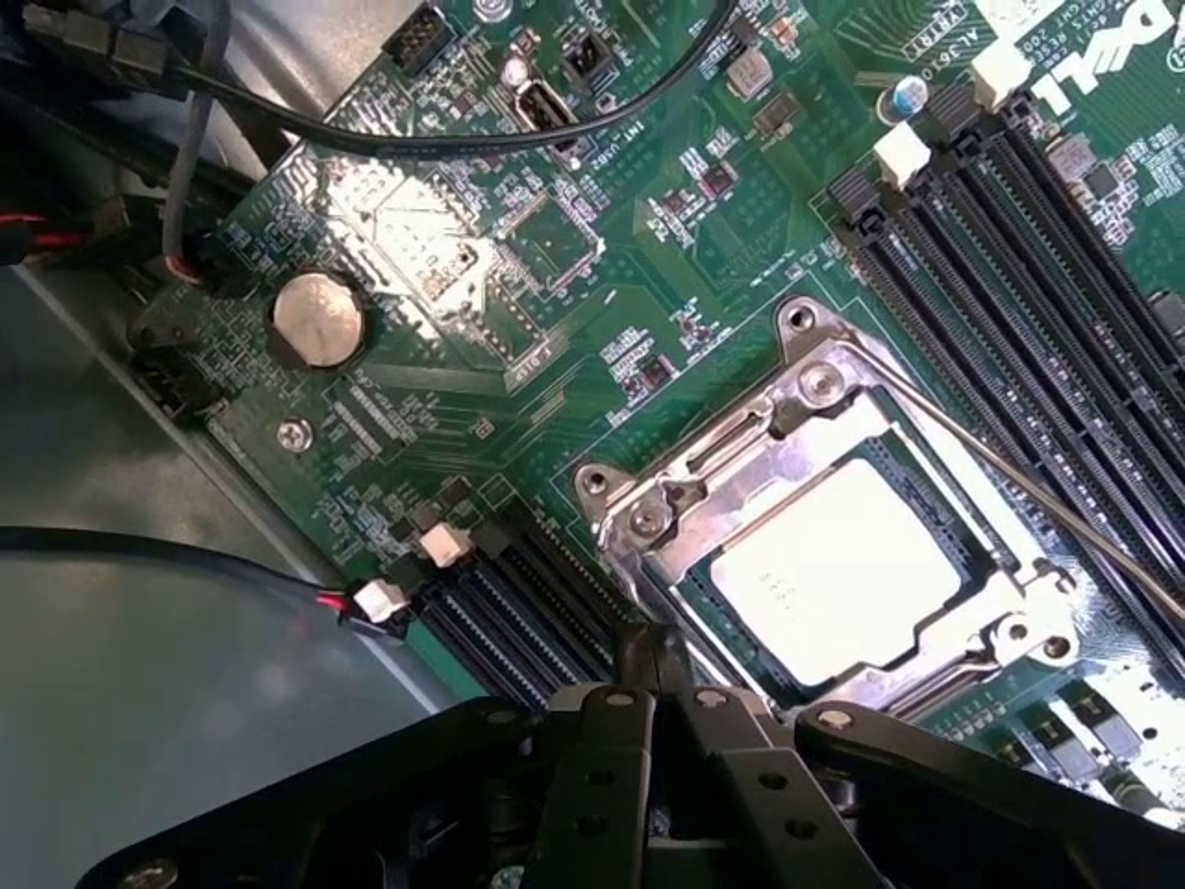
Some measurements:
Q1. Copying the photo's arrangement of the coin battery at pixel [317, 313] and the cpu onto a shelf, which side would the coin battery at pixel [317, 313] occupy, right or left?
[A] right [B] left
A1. [B] left

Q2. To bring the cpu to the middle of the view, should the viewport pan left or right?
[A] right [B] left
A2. [A] right

